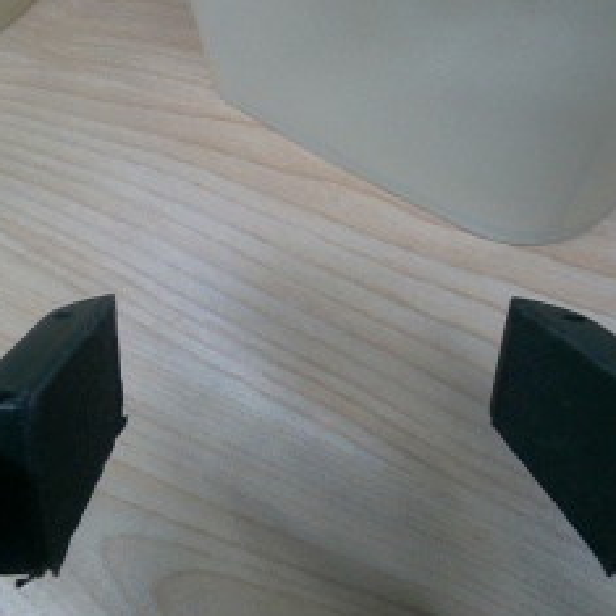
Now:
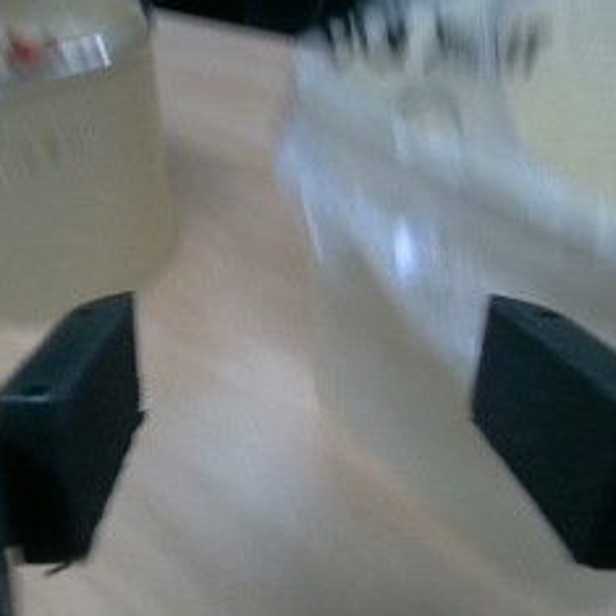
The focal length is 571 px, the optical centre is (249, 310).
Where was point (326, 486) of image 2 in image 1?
[223, 175]
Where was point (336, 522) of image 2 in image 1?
[234, 208]
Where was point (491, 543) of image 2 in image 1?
[424, 193]
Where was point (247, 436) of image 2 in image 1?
[129, 141]
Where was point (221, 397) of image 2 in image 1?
[99, 109]
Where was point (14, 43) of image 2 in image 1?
out of view
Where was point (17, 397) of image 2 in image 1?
on the gripper
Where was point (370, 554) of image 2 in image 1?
[275, 232]
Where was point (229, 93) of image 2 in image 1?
out of view
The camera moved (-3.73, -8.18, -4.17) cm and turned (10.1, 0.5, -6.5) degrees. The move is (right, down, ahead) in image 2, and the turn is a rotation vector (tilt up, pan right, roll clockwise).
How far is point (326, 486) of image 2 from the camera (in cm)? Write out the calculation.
Match in image 1: (223, 175)
Lens distortion: small
With the camera's turn undone = (223, 175) rotated by (-10.1, -0.5, 6.5) degrees = (228, 276)
Disparity in y = 276 - 486 = -210 px
Pixels from centre = 276 - 310 = -34 px
Depth = (focal length * move down - pixels from centre * move ahead) / disparity = (571 * (-8.18) - (-34) * (-4.17)) / (-210) = (-4670.78 - 141.78) / (-210) = -4812.56 / (-210) = 22.9 cm
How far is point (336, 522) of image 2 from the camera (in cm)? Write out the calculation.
Match in image 1: (234, 208)
Lens distortion: small
With the camera's turn undone = (234, 208) rotated by (-10.1, -0.5, 6.5) degrees = (235, 308)
Disparity in y = 308 - 522 = -214 px
Pixels from centre = 308 - 310 = -2 px
Depth = (focal length * move down - pixels from centre * move ahead) / disparity = (571 * (-8.18) - (-2) * (-4.17)) / (-214) = (-4670.78 - 8.34) / (-214) = -4679.12 / (-214) = 21.9 cm
